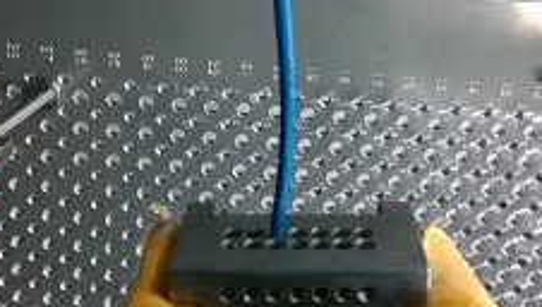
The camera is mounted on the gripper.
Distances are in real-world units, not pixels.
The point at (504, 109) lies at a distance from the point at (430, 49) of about 0.061 m.
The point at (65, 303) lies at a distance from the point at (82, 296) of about 0.012 m.
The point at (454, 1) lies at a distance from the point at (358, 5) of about 0.056 m.
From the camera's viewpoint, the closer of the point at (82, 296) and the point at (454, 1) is the point at (454, 1).
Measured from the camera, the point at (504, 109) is 0.444 m away.
